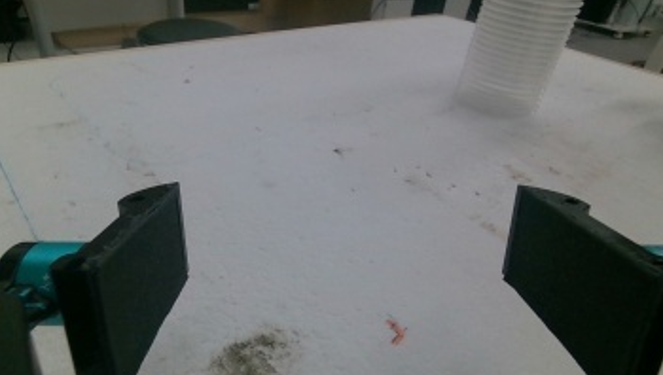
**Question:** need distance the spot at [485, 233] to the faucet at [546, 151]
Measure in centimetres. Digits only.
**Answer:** no faucet in this image

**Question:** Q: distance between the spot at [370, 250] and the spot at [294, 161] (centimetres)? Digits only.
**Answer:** 8.5

